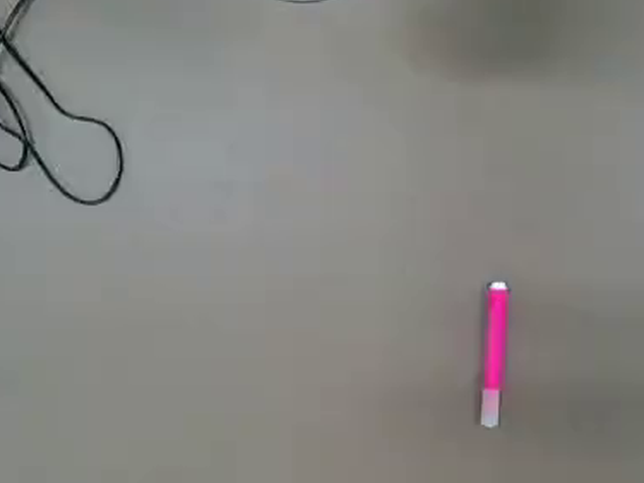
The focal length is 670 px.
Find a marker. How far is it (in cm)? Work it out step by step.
Position in the image: (492, 355)
Edges: (491, 427), (498, 282)
Apparent size = sqrt((498 - 491)**2 + (427 - 282)**2) = 145 px
True size ~ 13.3 cm
Distance = focal length * true size / apparent size = 670 * 13.3 / 145 = 61.5 cm
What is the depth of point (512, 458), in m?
0.620
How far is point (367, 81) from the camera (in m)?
0.583
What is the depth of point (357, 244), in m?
0.601
